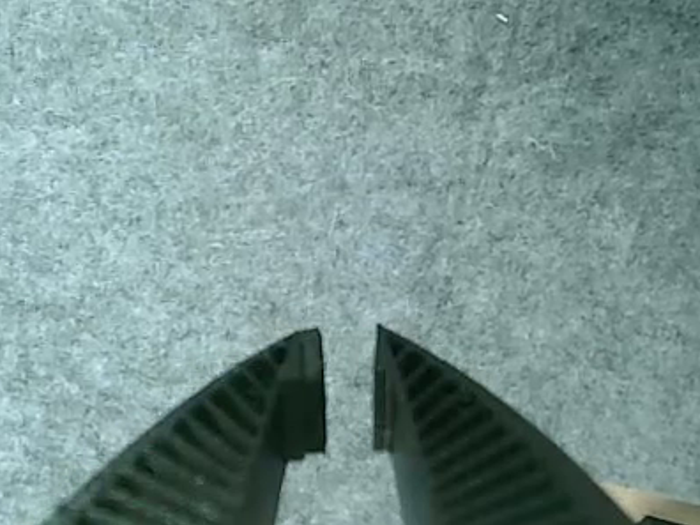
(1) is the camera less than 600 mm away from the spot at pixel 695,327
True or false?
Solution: true
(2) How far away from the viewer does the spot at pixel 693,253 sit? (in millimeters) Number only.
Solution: 224
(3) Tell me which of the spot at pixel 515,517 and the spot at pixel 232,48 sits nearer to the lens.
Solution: spot at pixel 515,517
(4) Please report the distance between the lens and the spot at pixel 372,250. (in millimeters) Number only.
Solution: 240
